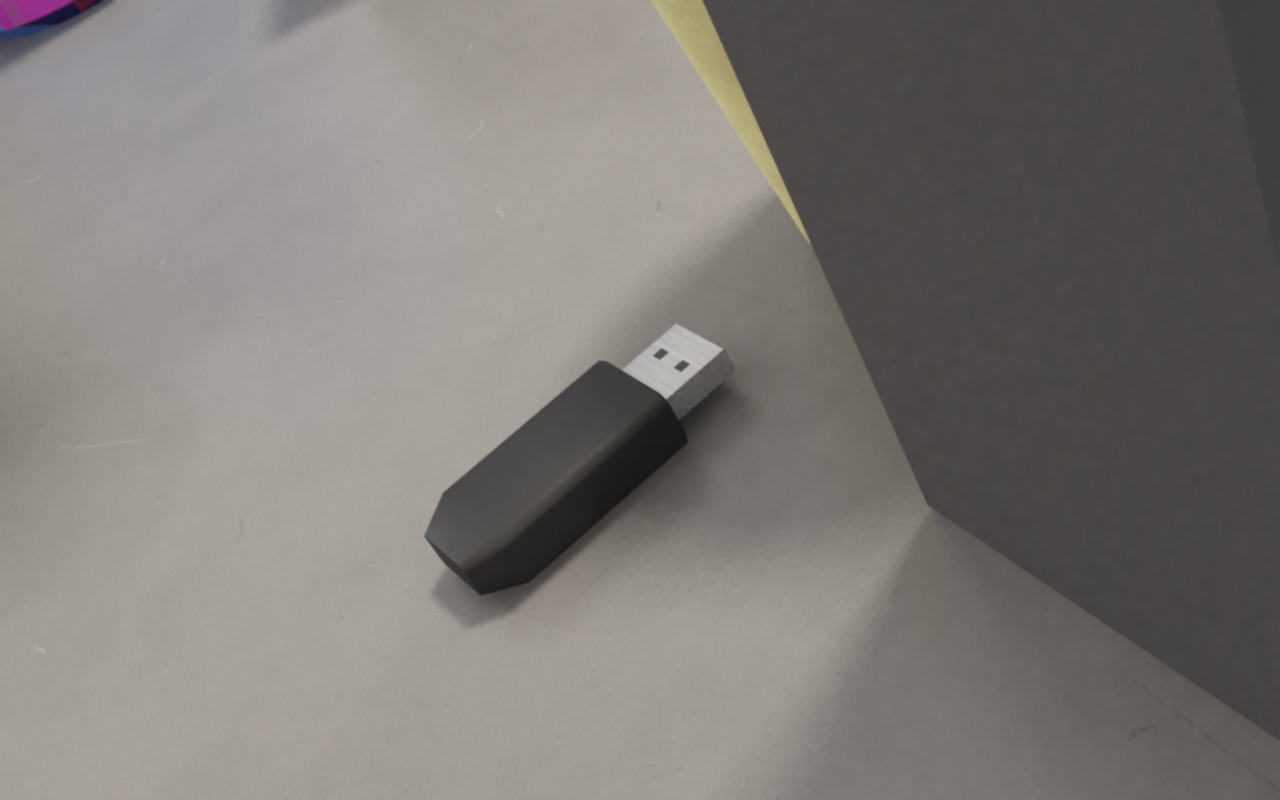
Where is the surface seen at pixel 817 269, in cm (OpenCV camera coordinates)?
(2.7, -2.0, 25.3)

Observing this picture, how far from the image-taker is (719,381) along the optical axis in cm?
23.8

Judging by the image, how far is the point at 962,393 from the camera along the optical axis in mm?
174

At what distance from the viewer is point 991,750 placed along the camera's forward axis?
0.588 ft

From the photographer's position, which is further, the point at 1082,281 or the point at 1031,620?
the point at 1031,620

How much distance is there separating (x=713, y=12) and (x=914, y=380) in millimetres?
47

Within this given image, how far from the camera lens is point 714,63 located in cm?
22.5

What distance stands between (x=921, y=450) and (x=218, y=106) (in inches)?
9.72

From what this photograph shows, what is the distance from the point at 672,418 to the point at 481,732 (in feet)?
0.164

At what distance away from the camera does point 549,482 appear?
0.226 metres

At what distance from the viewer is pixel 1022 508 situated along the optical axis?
18.2cm

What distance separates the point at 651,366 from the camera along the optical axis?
0.240 metres

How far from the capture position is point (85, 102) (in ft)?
1.409

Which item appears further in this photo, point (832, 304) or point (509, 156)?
point (509, 156)

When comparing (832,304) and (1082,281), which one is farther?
(832,304)

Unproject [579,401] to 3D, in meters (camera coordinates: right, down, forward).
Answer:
(-0.008, 0.000, 0.236)

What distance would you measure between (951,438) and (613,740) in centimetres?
5.5

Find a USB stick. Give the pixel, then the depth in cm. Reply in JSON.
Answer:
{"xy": [573, 462], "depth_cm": 22.7}
